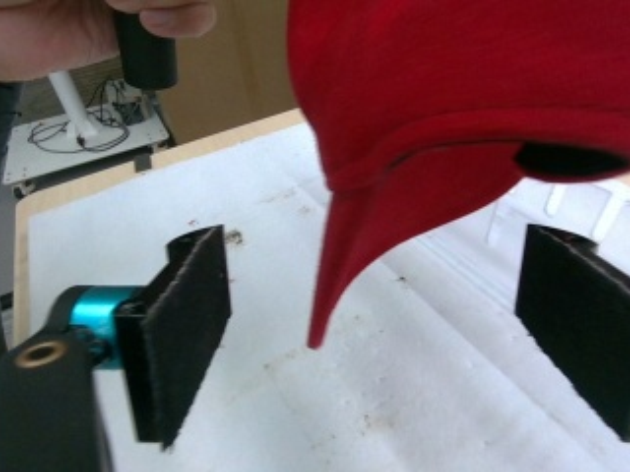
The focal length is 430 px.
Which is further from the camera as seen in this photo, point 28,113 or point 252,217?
point 28,113

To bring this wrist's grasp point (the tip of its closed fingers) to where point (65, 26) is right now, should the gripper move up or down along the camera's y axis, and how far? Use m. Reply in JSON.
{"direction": "up", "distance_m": 0.086}

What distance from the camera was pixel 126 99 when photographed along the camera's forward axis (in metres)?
2.055

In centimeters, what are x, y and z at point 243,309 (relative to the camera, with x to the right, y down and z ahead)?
(-5.3, 5.5, 32.0)

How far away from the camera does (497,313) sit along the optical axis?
28.9cm

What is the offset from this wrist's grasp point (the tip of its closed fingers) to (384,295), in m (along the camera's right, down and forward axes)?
(0.039, 0.038, 0.202)

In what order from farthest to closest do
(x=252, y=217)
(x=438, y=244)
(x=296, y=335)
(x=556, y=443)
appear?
(x=252, y=217), (x=438, y=244), (x=296, y=335), (x=556, y=443)

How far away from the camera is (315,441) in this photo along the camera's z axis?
237mm

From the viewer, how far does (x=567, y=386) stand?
0.797 feet

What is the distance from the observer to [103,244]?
40.3 centimetres

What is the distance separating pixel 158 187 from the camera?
47.4cm

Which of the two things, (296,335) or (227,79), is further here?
(227,79)

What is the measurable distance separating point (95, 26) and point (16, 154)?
2.130 metres

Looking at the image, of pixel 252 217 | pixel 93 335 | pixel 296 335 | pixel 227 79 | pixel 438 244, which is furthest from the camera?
pixel 227 79

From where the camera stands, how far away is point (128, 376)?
7.0cm

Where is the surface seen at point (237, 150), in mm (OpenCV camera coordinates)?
(-94, -104, 523)

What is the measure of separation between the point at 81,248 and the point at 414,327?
0.309 m

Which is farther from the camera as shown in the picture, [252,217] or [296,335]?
[252,217]

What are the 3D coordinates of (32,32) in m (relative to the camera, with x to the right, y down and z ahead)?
(-0.103, -0.075, 0.159)

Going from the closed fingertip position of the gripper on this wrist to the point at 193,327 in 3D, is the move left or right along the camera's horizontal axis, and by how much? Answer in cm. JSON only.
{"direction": "left", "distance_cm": 3.6}

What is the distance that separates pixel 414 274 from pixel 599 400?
250 mm

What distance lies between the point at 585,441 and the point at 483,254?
0.147m

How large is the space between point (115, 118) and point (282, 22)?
0.911 metres

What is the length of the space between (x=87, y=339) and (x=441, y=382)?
0.228 meters

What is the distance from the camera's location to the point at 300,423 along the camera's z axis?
24.6 centimetres

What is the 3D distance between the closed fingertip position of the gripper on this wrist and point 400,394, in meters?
0.170

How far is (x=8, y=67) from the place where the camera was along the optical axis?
163 mm
